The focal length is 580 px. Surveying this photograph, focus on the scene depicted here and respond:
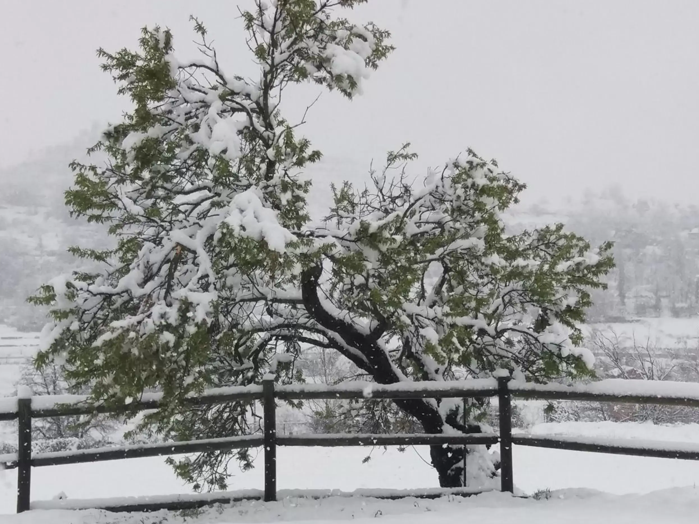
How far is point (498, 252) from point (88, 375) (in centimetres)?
462

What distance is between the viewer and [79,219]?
6334mm

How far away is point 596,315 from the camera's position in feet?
204

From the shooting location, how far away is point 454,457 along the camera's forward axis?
25.0ft

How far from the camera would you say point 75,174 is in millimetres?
5683

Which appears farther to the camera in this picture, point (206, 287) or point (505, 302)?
point (505, 302)

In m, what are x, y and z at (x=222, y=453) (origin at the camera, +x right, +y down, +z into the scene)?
(-1.55, 2.33, 7.11)

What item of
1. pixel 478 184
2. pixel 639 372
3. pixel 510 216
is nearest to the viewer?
pixel 478 184

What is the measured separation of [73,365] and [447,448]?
15.4 feet

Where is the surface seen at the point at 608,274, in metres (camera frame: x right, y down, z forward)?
(3.40, 0.17, 7.60)

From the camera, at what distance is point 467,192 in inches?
269

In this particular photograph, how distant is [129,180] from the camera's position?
19.3 ft

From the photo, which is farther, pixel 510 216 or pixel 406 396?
pixel 510 216

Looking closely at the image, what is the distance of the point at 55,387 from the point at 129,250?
33.5 meters

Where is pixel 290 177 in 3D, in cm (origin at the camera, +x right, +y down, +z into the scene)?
(-56, -82, 568)

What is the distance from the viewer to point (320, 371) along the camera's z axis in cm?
3849

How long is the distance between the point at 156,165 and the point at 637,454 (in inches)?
212

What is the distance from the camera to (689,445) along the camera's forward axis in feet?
17.9

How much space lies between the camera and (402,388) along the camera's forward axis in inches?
239

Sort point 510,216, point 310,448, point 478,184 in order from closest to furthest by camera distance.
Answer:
1. point 478,184
2. point 510,216
3. point 310,448

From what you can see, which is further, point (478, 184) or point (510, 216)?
point (510, 216)

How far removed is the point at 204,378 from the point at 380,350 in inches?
88.9

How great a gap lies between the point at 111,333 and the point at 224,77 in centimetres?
308
